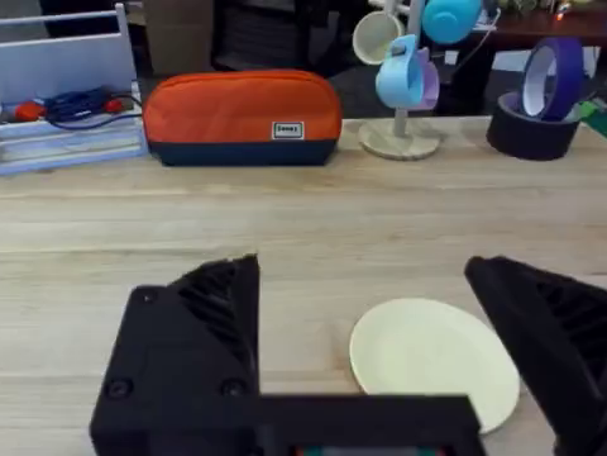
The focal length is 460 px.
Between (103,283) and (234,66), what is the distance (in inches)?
69.00

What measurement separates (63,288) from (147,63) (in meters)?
3.09

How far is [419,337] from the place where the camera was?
0.36 metres

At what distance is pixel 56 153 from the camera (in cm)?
54.1

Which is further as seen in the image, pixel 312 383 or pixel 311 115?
pixel 311 115

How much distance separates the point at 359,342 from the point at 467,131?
401mm

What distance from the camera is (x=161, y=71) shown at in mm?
3018

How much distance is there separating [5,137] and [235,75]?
0.29 metres

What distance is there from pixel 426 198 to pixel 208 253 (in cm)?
24.5

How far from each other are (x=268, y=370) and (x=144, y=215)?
0.746 ft

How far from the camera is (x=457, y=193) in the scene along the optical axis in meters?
0.52

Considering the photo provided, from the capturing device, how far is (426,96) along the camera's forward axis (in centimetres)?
55.3

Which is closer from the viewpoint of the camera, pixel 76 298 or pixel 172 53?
pixel 76 298

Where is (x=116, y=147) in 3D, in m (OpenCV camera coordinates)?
(-0.233, -0.100, 0.557)

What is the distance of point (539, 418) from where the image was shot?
317 mm

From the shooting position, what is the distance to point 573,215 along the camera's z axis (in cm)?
49.8

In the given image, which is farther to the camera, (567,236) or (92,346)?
(567,236)

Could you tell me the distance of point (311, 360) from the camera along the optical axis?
0.34 m

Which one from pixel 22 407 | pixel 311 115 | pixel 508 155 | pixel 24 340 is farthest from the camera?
pixel 508 155

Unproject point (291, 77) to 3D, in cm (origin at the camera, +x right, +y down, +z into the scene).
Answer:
(-1.4, -16.9, 52.1)

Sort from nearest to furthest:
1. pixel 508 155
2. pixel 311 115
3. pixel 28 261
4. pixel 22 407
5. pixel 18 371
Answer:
pixel 22 407, pixel 18 371, pixel 28 261, pixel 311 115, pixel 508 155

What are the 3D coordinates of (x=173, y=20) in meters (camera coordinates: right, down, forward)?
(-0.805, -1.283, 2.806)

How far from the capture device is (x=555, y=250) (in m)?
0.45
